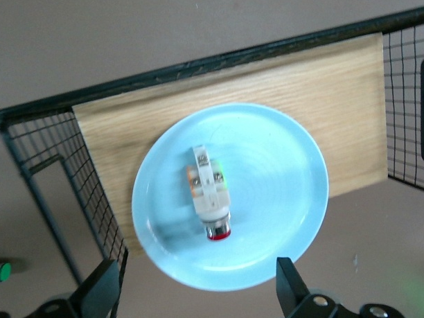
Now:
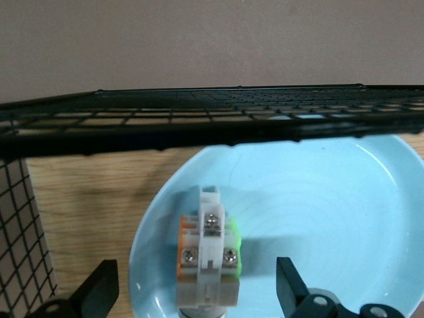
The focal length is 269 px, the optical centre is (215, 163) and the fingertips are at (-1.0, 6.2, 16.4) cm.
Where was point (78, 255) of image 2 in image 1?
[122, 190]
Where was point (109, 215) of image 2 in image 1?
[136, 160]
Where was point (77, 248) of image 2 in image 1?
[120, 185]
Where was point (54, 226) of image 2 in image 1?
[104, 173]
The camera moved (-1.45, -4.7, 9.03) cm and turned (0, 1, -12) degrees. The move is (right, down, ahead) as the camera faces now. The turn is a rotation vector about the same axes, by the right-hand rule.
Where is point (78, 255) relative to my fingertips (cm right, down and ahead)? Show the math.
Match in image 1: (122, 190)
Lens distortion: small
Corrected for the turn = (122, 190) rotated by (0, -1, 12) degrees = (113, 170)
Parallax in y = 170 − 255 = -85 px
Pixels from centre = 170 − 163 = 7 px
Depth = (focal length × move down − pixels from centre × move ahead) / parallax = (269 × (-4.7) − 7 × 9.03) / (-85) = (-1264.3 − 63.21) / (-85) = -1327.51 / (-85) = 15.6 cm
Right of the camera = (x − centre x) × depth / focal length = (78 − 215) × 15.6 / 269 = -7.9 cm
Down from the camera = (y − centre y) × depth / focal length = (255 − 163) × 15.6 / 269 = 5.3 cm
Offset = (right, down, depth) − fingertips = (-7.9, 5.3, 15.6) − (-1.0, 6.2, 16.4) = (-6.9, -0.9, -0.8) cm
Would closing now pinch that exact spot? no
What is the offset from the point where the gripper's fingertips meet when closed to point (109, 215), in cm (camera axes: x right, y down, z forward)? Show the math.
Match in image 1: (136, 160)
Lens distortion: small
Corrected for the turn = (136, 160) rotated by (0, -1, 12) degrees = (133, 143)
Parallax in y = 143 − 215 = -72 px
Pixels from centre = 143 − 163 = -20 px
Depth = (focal length × move down − pixels from centre × move ahead) / parallax = (269 × (-4.7) − (-20) × 9.03) / (-72) = (-1264.3 − (-180.6)) / (-72) = -1083.7 / (-72) = 15.1 cm
Right of the camera = (x − centre x) × depth / focal length = (109 − 215) × 15.1 / 269 = -6.0 cm
Down from the camera = (y − centre y) × depth / focal length = (215 − 163) × 15.1 / 269 = 2.9 cm
Offset = (right, down, depth) − fingertips = (-6.0, 2.9, 15.1) − (-1.0, 6.2, 16.4) = (-5.0, -3.3, -1.3) cm
Would closing now pinch that exact spot? no
